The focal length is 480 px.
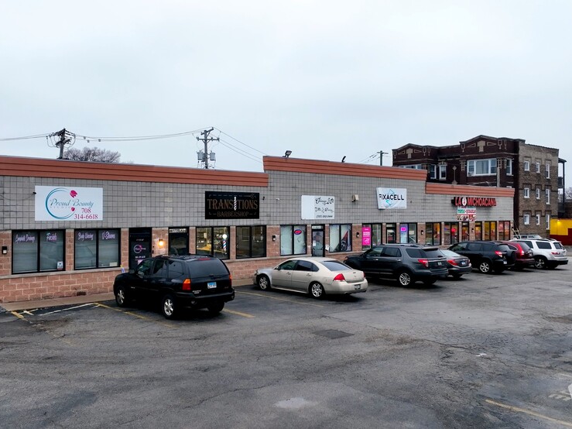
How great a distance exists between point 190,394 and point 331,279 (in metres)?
9.84

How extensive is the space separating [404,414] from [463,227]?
3045 centimetres

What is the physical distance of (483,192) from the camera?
36773mm

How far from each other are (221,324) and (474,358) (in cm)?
631

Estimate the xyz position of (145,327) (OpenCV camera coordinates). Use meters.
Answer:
(-3.68, 2.98, 12.54)

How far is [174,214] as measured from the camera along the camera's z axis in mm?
20390

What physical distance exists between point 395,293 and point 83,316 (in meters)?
11.6

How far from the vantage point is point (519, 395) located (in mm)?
8173

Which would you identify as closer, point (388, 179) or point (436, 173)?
point (388, 179)

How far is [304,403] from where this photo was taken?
24.6 feet

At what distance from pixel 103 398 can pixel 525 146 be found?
56346mm

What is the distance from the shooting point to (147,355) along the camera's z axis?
32.9 ft

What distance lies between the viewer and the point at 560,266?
1243 inches

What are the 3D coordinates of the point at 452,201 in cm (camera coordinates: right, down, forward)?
(1140, -87, 3380)

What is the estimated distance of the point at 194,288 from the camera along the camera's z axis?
13.3 meters

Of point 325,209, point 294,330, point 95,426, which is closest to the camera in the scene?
point 95,426

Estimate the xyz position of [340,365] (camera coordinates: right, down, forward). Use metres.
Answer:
(1.07, 2.96, 9.51)

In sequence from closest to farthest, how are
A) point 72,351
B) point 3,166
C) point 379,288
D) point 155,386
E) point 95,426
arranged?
point 95,426
point 155,386
point 72,351
point 3,166
point 379,288

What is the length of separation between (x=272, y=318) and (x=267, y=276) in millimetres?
5669

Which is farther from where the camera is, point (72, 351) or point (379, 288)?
point (379, 288)

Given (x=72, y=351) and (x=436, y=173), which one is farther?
(x=436, y=173)

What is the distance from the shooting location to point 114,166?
18684 millimetres

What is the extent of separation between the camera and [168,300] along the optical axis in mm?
13644
